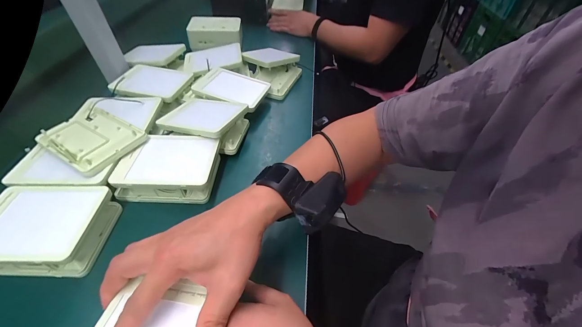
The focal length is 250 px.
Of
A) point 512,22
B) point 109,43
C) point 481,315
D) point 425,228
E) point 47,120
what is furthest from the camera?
point 512,22

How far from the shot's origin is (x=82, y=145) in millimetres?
359

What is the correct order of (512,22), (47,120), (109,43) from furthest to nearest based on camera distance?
(512,22) → (47,120) → (109,43)

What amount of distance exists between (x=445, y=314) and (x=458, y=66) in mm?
2488

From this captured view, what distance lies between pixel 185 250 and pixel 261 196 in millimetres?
78

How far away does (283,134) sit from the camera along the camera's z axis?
19.37 inches

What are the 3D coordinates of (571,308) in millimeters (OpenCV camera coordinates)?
(179, 93, 161)

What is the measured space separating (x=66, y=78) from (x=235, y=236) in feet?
3.357

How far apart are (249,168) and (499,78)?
13.69 inches

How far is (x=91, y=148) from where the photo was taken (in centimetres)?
36.0

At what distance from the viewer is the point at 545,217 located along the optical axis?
0.194 m

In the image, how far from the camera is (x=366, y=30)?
63.9 cm

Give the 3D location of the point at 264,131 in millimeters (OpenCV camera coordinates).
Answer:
(-52, -62, 494)

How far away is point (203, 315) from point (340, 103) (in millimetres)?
737

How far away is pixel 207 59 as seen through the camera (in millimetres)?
560

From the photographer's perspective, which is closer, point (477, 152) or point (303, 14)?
point (477, 152)

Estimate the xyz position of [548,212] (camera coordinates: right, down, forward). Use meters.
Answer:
(0.196, 0.037, 0.192)

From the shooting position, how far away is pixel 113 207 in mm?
356

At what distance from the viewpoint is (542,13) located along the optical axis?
144.5 cm

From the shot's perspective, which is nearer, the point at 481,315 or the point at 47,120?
the point at 481,315

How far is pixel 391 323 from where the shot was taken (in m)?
0.312

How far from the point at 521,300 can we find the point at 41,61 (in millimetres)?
1453
